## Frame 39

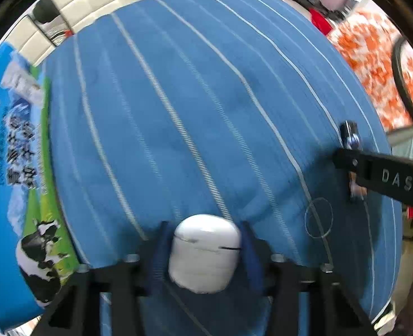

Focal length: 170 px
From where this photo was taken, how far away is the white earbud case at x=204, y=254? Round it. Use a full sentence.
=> The white earbud case at x=204, y=254 is at a depth of 0.09 meters.
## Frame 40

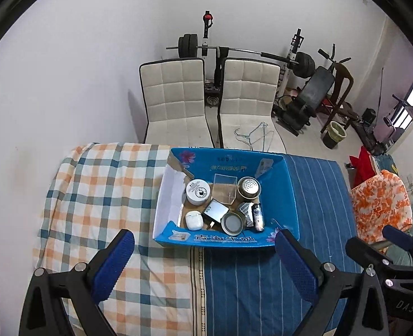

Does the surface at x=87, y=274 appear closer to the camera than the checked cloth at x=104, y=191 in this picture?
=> Yes
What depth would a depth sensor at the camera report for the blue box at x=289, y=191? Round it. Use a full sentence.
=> The blue box at x=289, y=191 sits 0.41 meters from the camera.
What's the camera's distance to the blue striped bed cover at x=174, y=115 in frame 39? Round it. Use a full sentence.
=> From where the picture was taken, the blue striped bed cover at x=174, y=115 in frame 39 is about 0.13 meters away.
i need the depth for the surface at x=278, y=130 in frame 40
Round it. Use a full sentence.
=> Seen from the camera, the surface at x=278, y=130 in frame 40 lies at a depth of 1.75 meters.
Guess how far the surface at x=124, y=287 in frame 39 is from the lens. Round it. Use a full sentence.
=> The surface at x=124, y=287 in frame 39 sits 0.05 meters from the camera.
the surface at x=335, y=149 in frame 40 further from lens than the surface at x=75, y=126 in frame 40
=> Yes
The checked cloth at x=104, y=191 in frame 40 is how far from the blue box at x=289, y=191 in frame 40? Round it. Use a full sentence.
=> Taking depth into account, the blue box at x=289, y=191 in frame 40 and the checked cloth at x=104, y=191 in frame 40 are 0.56 meters apart.
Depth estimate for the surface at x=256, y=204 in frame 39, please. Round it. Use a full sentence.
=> Relative to the camera, the surface at x=256, y=204 in frame 39 sits at a depth of 0.12 meters.
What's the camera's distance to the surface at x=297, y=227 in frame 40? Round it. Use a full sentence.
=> The z-distance from the camera to the surface at x=297, y=227 in frame 40 is 0.35 meters.
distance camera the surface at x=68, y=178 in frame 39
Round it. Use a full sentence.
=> In camera coordinates, the surface at x=68, y=178 in frame 39 has a depth of 0.12 meters.
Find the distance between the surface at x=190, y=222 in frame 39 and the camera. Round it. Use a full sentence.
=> The z-distance from the camera to the surface at x=190, y=222 in frame 39 is 0.10 meters.
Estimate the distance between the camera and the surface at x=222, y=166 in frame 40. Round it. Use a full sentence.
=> The z-distance from the camera to the surface at x=222, y=166 in frame 40 is 0.50 meters.
